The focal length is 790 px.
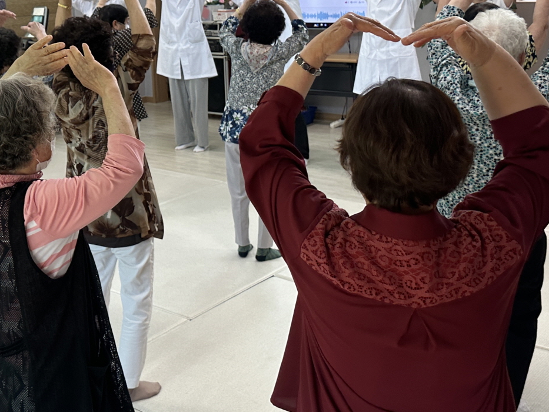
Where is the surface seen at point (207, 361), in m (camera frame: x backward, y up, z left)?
(-3.41, -0.66, 0.29)

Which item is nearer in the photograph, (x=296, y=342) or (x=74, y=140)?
(x=296, y=342)

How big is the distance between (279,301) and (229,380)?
30.9 inches

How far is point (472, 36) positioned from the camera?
57.1 inches

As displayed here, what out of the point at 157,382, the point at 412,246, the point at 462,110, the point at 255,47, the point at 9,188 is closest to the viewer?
the point at 412,246

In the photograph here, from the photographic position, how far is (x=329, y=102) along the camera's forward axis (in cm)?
854

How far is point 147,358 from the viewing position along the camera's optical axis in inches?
135

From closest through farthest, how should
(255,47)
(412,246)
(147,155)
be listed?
(412,246)
(255,47)
(147,155)

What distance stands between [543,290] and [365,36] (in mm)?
3562

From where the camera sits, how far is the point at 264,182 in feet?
4.62

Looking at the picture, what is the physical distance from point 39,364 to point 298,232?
705mm

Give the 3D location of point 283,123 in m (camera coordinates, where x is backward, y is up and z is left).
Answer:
(-1.44, 0.15, -0.02)

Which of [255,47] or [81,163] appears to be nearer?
[81,163]

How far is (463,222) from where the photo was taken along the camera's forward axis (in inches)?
51.9

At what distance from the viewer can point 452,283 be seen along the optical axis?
4.12 feet

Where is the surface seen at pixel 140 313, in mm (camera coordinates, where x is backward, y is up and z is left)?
(-2926, -395, 497)

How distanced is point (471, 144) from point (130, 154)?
77 cm

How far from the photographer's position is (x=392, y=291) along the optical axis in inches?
49.6

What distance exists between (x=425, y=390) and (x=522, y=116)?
21.0 inches

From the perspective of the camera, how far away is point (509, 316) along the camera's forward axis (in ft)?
4.35

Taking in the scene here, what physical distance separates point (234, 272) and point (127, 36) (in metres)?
1.78

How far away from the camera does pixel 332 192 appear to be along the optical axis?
19.1ft
